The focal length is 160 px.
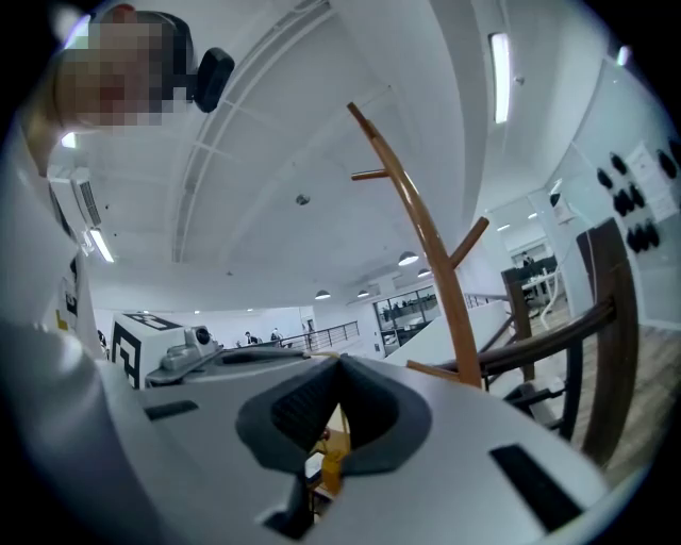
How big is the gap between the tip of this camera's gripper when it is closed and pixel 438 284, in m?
0.19

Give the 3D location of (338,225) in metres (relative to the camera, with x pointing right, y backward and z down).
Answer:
(-0.094, -3.819, -1.164)

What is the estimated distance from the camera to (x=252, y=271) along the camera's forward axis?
4.68 meters

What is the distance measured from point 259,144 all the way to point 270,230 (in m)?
2.00

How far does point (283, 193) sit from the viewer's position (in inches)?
103.84

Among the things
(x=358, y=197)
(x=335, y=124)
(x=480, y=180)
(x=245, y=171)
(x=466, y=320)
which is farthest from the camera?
(x=358, y=197)

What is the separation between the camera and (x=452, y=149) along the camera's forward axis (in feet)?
3.38

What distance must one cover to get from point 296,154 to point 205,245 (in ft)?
10.55

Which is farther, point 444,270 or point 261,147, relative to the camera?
point 261,147

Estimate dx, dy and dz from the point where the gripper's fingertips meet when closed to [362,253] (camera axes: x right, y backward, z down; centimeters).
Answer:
(66.9, -525.7, -69.0)

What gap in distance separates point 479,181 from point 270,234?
394.2 cm

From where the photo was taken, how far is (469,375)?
0.554 ft

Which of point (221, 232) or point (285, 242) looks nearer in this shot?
point (221, 232)

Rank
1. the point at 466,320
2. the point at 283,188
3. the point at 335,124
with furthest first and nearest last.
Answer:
1. the point at 283,188
2. the point at 335,124
3. the point at 466,320

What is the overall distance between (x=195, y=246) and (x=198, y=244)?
149 millimetres

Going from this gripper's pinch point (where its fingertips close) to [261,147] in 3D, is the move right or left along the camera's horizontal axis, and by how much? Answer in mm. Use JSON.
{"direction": "left", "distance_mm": 1133}

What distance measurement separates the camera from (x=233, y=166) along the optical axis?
73.72 inches

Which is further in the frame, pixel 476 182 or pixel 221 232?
pixel 221 232

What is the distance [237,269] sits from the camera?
4.38 m

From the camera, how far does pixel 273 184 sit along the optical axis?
2.42 meters

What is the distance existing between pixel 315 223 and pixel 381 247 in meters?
2.55

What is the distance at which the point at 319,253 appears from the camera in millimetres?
4836

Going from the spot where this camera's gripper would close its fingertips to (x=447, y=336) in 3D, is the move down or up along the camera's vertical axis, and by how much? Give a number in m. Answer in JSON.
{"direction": "down", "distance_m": 0.695}

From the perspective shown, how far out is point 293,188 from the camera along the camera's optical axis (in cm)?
259.7

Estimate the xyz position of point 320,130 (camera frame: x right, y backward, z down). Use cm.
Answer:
(-30.0, -175.1, -194.5)

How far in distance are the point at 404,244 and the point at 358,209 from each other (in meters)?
2.58

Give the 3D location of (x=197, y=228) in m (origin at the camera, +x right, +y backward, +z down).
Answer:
(-3.172, -2.718, -0.969)
